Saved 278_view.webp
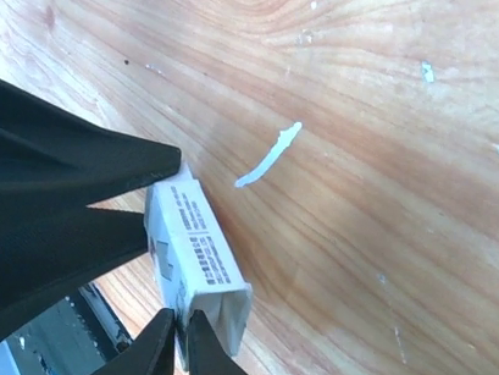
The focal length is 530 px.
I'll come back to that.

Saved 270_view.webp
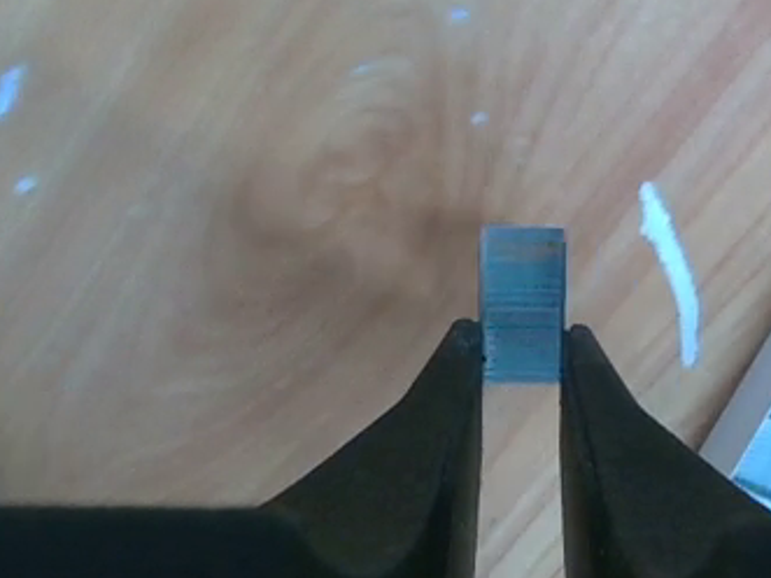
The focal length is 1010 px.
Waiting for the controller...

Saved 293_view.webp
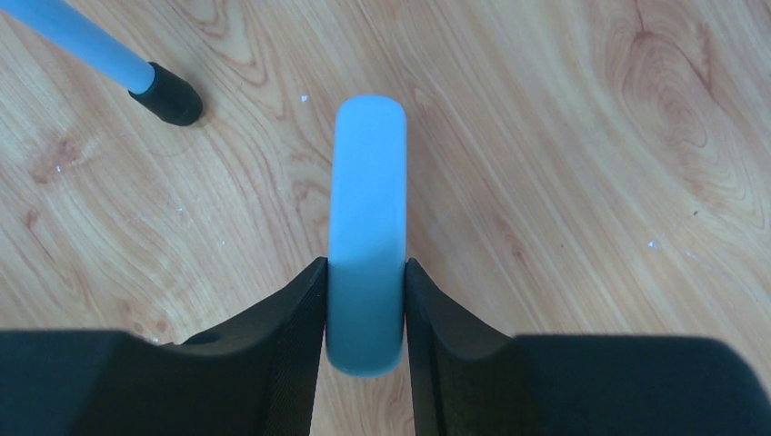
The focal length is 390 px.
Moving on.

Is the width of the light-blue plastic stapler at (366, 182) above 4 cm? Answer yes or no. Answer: no
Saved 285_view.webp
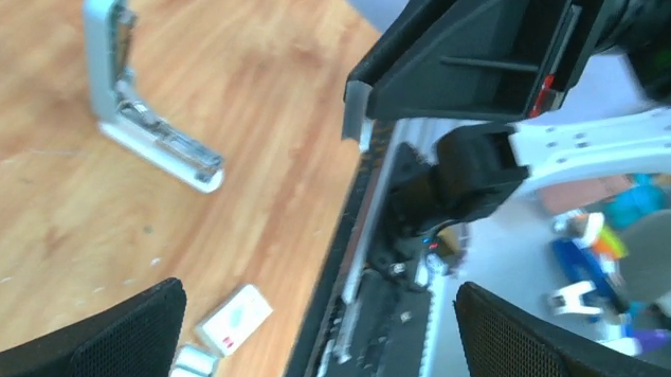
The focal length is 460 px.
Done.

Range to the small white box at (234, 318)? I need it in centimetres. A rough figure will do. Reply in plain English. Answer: From the look of it, the small white box at (234, 318) is 35 cm from the camera.
